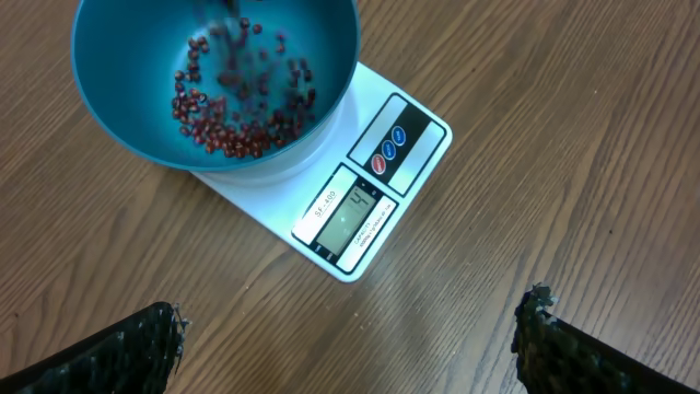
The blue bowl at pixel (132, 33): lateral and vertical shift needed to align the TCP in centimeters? 14.7 left, 6.8 up
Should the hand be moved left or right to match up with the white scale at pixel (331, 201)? left
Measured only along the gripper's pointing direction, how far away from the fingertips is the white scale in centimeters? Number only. 17.1
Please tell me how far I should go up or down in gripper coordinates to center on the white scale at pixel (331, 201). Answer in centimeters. 4.9 down
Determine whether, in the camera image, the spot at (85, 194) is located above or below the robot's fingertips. above
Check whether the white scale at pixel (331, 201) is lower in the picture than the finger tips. no
